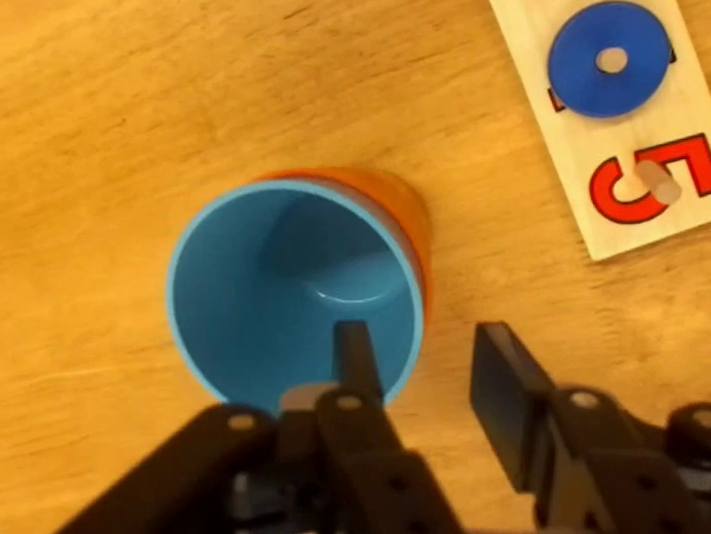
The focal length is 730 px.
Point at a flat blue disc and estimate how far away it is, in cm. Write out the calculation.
Location: (606, 90)
Edges: (568, 19), (648, 99)
Size in the image = sqrt((648 - 568)^2 + (99 - 19)^2) = 113 px
Actual size ≈ 3.8 cm
Depth = focal length * actual size / size in the image = 730 * 3.8 / 113 = 24.5 cm
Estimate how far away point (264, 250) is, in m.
0.29
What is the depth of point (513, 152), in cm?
28.4
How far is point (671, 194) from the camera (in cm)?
25.1
